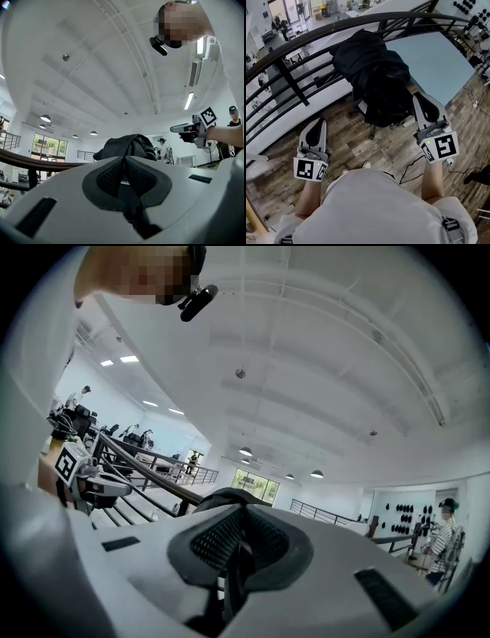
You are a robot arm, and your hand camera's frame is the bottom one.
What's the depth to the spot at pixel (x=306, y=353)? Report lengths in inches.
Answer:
65.9 in.
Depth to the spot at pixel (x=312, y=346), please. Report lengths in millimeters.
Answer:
1492 mm.
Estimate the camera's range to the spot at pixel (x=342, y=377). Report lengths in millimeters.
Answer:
1717 mm.
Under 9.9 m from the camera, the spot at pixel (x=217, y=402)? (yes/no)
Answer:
Yes.
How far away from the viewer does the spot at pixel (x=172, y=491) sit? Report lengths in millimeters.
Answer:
798 mm.
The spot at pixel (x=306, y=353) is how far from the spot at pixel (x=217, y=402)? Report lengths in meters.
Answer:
3.253 m.
